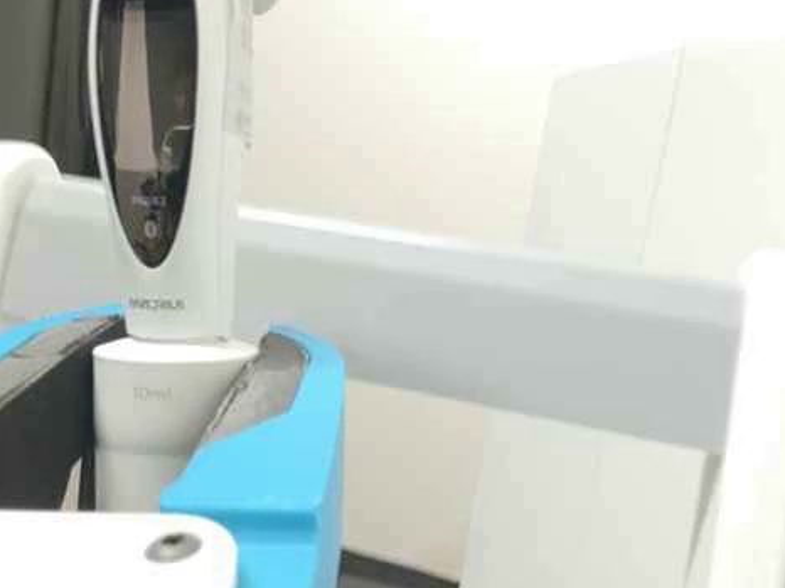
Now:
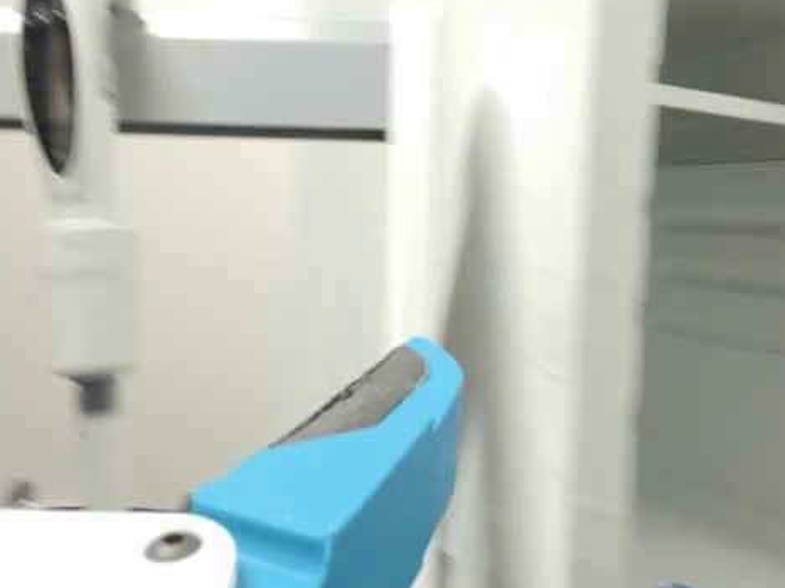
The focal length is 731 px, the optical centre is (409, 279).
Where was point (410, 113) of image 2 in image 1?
[761, 444]
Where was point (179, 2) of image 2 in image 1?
[392, 26]
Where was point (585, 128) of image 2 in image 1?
out of view
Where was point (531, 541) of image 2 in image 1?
out of view
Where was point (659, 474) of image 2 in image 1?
out of view
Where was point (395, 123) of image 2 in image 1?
[733, 451]
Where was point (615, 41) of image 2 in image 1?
out of view
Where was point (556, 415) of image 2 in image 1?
out of view
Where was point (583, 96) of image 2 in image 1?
out of view
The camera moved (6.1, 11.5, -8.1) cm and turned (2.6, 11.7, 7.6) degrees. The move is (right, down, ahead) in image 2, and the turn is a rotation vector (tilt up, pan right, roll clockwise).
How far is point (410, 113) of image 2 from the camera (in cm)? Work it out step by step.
Match in image 1: (761, 444)
Lens distortion: small
Without the rotation = (761, 444) rotated by (-2.6, -11.7, -7.6) degrees = (613, 430)
Disparity in y = 430 - 113 = 317 px
Pixels from centre = 430 - 279 = 151 px
Depth = (focal length · move down - pixels from centre · move ahead) / disparity = (731 · 11.5 - 151 · (-8.1)) / 317 = (8406.5 - (-1223.1)) / 317 = 9629.6 / 317 = 30.4 cm
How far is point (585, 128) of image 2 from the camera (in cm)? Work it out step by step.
Match in image 1: out of view, so can't triangulate
Depth ≈ 28.4 cm
